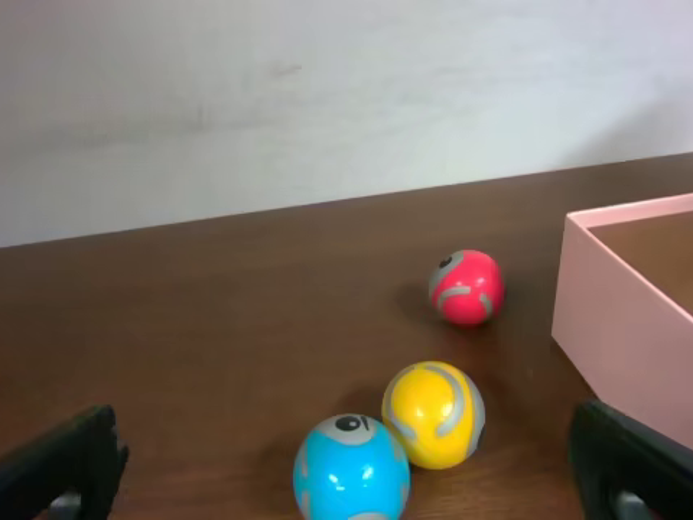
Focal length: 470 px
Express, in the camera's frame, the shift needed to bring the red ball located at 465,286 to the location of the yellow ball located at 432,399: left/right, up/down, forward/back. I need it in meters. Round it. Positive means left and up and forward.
0.04, -0.05, -0.10
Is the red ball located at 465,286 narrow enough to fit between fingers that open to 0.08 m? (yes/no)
Yes.
